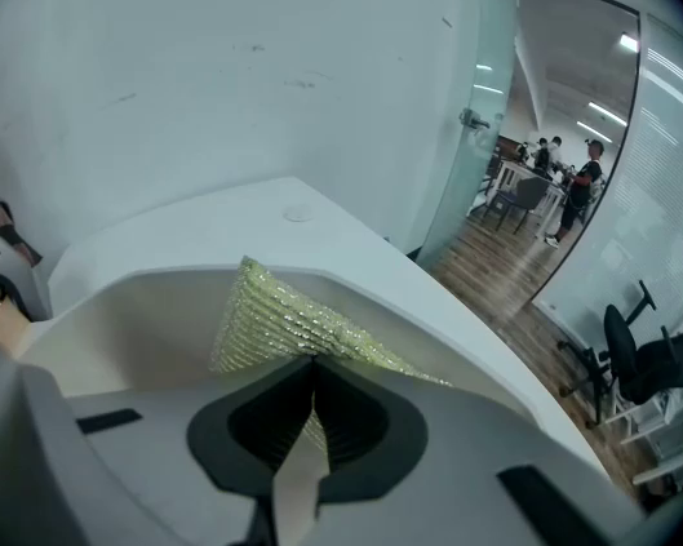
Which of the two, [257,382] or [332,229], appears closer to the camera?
[257,382]

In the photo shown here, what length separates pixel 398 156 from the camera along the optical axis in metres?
0.713

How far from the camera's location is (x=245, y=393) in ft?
0.214

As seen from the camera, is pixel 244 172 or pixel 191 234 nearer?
pixel 191 234

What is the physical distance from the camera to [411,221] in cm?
111.4

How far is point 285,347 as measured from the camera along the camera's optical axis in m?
0.113

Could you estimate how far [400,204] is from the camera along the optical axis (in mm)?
931

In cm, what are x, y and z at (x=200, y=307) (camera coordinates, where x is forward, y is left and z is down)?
(18.8, 15.9, 4.2)

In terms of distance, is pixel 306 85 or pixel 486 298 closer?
pixel 306 85

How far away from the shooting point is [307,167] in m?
0.506

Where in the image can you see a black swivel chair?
(662,358)

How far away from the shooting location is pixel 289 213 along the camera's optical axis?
0.331 m

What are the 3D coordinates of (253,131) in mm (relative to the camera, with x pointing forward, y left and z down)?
(355, 195, -327)

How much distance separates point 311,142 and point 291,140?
0.063 meters

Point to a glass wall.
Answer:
[501,94]

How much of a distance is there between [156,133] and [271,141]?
0.260m

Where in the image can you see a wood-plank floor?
[514, 280]

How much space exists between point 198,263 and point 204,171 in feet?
0.886

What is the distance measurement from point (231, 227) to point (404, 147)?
0.751 meters

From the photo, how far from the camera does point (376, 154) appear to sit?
0.634 m

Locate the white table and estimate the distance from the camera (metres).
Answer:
(193, 229), 0.275 metres
